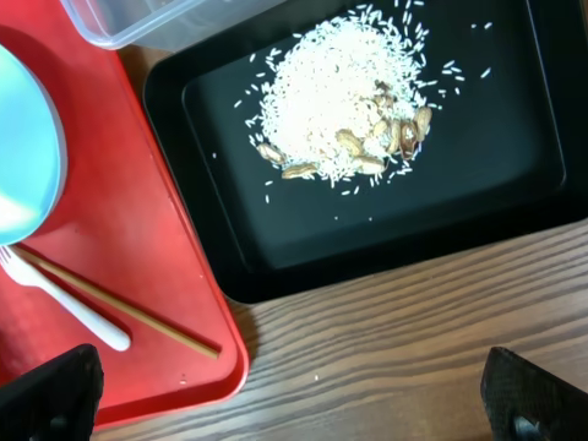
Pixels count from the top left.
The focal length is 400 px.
Q1. Do you know how far the fingertips are from the black tray seen at (511, 178) in cm?
A1. The black tray seen at (511, 178) lies roughly 24.9 cm from the fingertips.

Q2. What's the left-right separation from the fingertips to the red tray seen at (116, 234) in cm?
A2. Measured left/right from the fingertips, the red tray seen at (116, 234) sits 15.7 cm left.

Q3. If you want to line up with the white fork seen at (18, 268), is it a left or a right move?
A3. The side of the gripper that the white fork is on is the left.

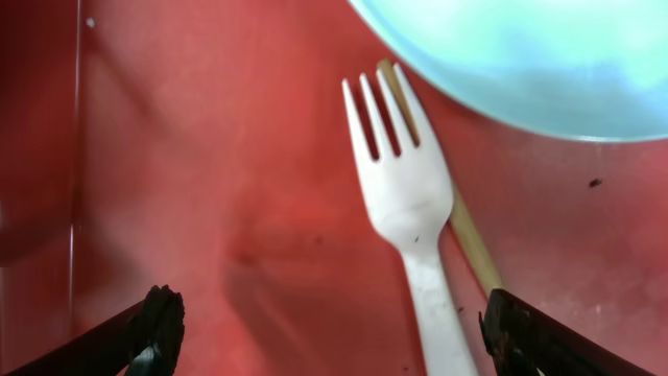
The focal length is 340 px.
Q4. Do you know how far the fingertips are from the white fork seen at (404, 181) in cm?
A4. The white fork lies roughly 4.4 cm from the fingertips.

